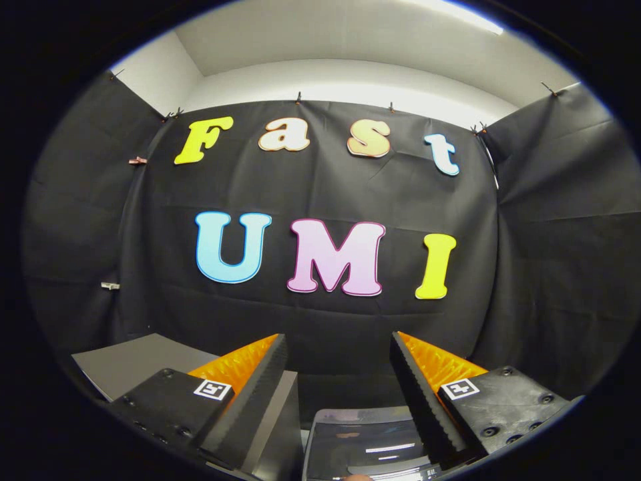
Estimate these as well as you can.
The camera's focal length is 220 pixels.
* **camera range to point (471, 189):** 836 millimeters.
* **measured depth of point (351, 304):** 778 millimeters.
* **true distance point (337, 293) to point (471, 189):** 830 millimeters.
